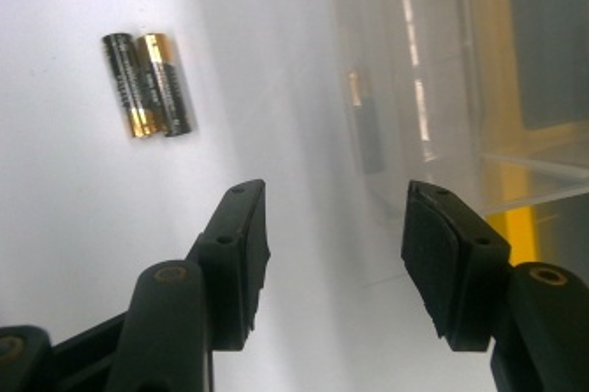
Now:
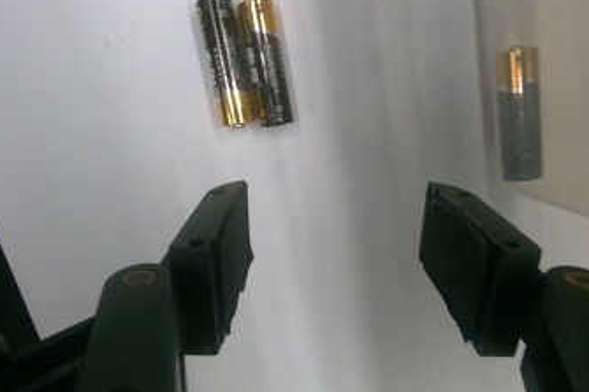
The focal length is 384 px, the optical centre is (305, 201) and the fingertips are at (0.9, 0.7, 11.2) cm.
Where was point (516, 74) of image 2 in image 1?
[354, 91]
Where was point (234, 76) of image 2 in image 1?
[138, 97]
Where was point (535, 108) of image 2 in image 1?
[373, 115]
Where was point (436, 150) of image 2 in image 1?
[317, 149]
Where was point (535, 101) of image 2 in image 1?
[372, 110]
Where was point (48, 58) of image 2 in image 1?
out of view
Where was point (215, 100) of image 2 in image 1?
[125, 117]
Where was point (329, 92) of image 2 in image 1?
[222, 106]
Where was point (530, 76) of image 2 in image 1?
[365, 91]
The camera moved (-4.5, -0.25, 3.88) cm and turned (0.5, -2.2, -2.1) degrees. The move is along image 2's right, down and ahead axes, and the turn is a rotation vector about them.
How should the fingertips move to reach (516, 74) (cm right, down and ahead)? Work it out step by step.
Match in image 1: (354, 91)
Lens distortion: small
Corrected for the turn = (354, 91) rotated by (-0.5, 2.2, 2.1) degrees = (373, 96)
Disparity in x = 373 - 516 = -143 px
Pixels from centre = 373 - 305 = 68 px
Depth = (focal length * move right - pixels from centre * move ahead) / disparity = (384 * (-4.5) - 68 * 3.88) / (-143) = (-1728 - 263.84) / (-143) = -1991.84 / (-143) = 13.9 cm
Right of the camera = (x - centre x) * depth / focal length = (516 - 305) * 13.9 / 384 = 7.6 cm
Down from the camera = (y - centre y) * depth / focal length = (74 - 201) * 13.9 / 384 = -4.6 cm
From the fingertips = (right, down, depth) - fingertips = (7.6, -4.6, 13.9) - (0.9, 0.7, 11.2) = (6.7, -5.3, 2.7) cm
Would the fingertips close on that exact spot? no
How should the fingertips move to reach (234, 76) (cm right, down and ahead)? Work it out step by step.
Match in image 1: (138, 97)
Lens distortion: small
Corrected for the turn = (138, 97) rotated by (-0.5, 2.2, 2.1) degrees = (159, 97)
Disparity in x = 159 - 234 = -75 px
Pixels from centre = 159 - 305 = -146 px
Depth = (focal length * move right - pixels from centre * move ahead) / disparity = (384 * (-4.5) - (-146) * 3.88) / (-75) = (-1728 - (-566.48)) / (-75) = -1161.52 / (-75) = 15.5 cm
Right of the camera = (x - centre x) * depth / focal length = (234 - 305) * 15.5 / 384 = -2.9 cm
Down from the camera = (y - centre y) * depth / focal length = (76 - 201) * 15.5 / 384 = -5.0 cm
From the fingertips = (right, down, depth) - fingertips = (-2.9, -5.0, 15.5) - (0.9, 0.7, 11.2) = (-3.8, -5.7, 4.3) cm
Would the fingertips close on that exact spot? no
